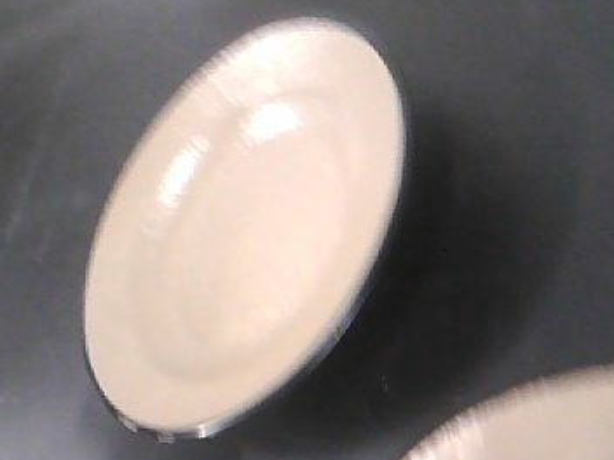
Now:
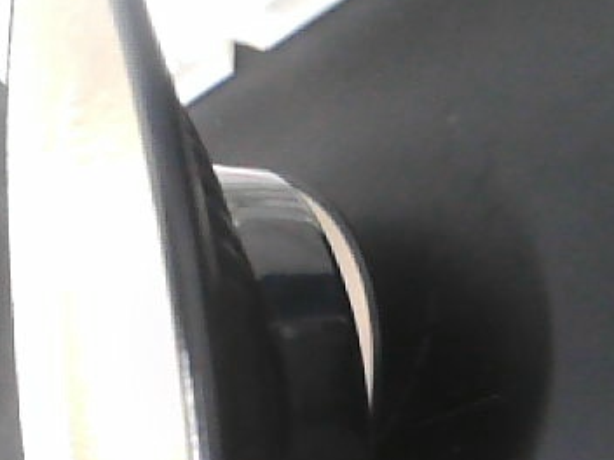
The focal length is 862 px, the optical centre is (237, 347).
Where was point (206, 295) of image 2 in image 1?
moved
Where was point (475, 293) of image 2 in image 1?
[506, 180]
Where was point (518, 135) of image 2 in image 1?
[592, 33]
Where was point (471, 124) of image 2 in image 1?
[546, 17]
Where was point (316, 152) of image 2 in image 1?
[376, 26]
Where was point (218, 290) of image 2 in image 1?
moved
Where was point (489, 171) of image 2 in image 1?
[552, 64]
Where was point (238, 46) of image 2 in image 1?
out of view
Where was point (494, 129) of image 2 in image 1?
[568, 25]
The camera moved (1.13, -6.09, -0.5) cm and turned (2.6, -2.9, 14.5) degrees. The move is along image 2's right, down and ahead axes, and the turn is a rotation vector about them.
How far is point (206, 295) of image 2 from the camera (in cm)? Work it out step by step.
Match in image 1: it moved, so can't triangulate
Estimated depth: about 10.5 cm
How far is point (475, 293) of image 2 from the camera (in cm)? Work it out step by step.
Match in image 1: (506, 180)
Lens distortion: small
Without the rotation = (506, 180) rotated by (-2.6, 2.9, -14.5) degrees = (505, 150)
Parallax in y = 150 - 293 = -143 px
Pixels from centre = 150 - 347 = -197 px
Depth = (focal length * move down - pixels from centre * move ahead) / parallax = (862 * (-6.09) - (-197) * (-0.5)) / (-143) = (-5249.58 - 98.5) / (-143) = -5348.08 / (-143) = 37.4 cm
